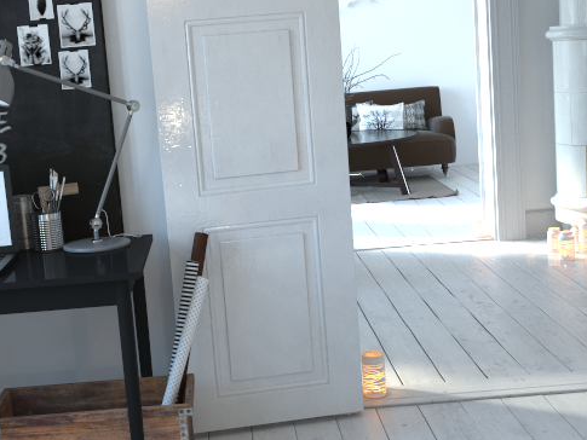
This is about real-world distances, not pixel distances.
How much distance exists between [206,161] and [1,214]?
2.39ft

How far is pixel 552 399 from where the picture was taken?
4069 mm

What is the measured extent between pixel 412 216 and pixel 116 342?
4.58 metres

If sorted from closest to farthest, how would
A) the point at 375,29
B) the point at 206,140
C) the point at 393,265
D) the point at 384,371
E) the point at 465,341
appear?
the point at 206,140 → the point at 384,371 → the point at 465,341 → the point at 393,265 → the point at 375,29

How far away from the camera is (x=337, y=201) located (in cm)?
386

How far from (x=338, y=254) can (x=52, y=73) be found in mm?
1205

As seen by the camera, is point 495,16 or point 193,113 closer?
point 193,113

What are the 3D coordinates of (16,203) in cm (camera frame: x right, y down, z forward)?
(-95, -6, 363)

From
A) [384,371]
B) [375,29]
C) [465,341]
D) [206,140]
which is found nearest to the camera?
[206,140]

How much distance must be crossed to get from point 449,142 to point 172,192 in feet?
21.9

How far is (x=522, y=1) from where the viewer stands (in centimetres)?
690

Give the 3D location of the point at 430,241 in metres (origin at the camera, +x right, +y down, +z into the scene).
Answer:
(0.90, 0.14, 7.18)

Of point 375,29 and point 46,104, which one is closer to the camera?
point 46,104

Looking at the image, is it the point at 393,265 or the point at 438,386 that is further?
the point at 393,265

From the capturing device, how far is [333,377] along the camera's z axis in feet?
13.0

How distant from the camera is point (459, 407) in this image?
403 cm

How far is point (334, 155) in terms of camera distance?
3828 millimetres

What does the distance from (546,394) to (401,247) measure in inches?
119

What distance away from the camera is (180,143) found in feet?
12.1

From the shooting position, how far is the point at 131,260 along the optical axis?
3320mm

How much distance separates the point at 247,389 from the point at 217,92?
108 cm

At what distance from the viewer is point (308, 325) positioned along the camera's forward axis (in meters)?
3.90

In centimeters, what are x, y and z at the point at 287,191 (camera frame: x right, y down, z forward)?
(-2, -10, 381)
